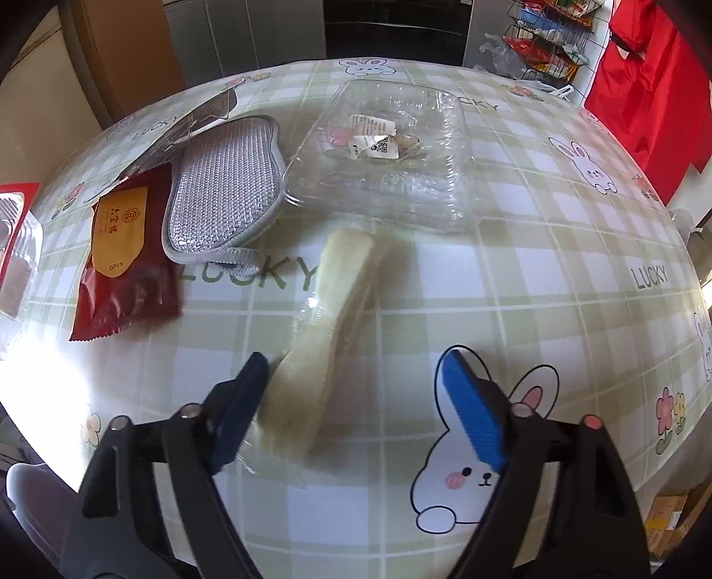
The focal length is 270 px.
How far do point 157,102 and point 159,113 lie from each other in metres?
0.098

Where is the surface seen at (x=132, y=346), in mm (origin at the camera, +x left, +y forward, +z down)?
(137, 123, 37)

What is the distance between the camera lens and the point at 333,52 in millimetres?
1351

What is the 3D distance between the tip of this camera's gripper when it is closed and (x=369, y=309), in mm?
26

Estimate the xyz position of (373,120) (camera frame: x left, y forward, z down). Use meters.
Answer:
(-0.014, 0.201, -0.139)

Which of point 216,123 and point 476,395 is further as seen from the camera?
point 216,123

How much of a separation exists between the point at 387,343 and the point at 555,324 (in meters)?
0.101

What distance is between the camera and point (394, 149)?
0.188 metres

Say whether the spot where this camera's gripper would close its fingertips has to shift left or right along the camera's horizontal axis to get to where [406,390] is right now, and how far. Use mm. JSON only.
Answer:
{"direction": "right", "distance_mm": 22}

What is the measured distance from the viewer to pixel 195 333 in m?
0.128

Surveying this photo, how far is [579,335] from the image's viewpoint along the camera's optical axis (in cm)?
12.4

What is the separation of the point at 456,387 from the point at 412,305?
4.9cm

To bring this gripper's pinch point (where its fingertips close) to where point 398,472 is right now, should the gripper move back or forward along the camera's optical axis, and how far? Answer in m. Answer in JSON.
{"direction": "back", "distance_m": 0.031}

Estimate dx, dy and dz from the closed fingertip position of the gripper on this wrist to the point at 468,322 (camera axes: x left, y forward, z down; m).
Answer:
(-0.056, 0.001, -0.018)

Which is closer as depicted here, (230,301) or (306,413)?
(306,413)

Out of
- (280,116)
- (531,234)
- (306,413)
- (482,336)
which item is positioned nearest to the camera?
(306,413)

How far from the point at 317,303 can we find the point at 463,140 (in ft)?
0.642

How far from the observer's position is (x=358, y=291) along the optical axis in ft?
0.427

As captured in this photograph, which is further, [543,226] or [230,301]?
[543,226]

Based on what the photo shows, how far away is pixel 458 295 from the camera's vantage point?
0.451 feet

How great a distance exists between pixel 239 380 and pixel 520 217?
0.193 meters

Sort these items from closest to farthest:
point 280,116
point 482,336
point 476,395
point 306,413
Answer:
point 476,395 → point 306,413 → point 482,336 → point 280,116

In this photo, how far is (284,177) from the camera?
0.148 metres

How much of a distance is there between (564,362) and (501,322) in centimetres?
4.9

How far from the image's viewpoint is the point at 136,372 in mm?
116

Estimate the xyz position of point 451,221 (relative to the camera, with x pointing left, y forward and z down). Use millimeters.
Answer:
(-59, 161, -40)

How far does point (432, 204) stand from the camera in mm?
167
